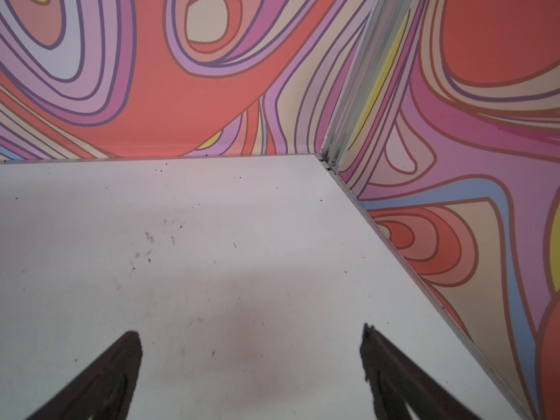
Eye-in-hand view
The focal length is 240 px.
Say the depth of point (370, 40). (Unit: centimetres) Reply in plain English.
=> Point (370, 40) has a depth from the camera of 40.1 centimetres.
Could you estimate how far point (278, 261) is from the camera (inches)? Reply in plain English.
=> In this image, the depth of point (278, 261) is roughly 11.1 inches.
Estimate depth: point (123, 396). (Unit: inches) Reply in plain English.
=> Along the camera's viewing axis, point (123, 396) is 3.0 inches out.
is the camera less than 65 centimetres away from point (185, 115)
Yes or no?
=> Yes.
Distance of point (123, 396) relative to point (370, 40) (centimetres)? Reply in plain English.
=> Measured in 3D, the distance from point (370, 40) to point (123, 396) is 49.4 centimetres.
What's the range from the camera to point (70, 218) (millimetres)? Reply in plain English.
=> The distance from the camera to point (70, 218) is 249 millimetres.
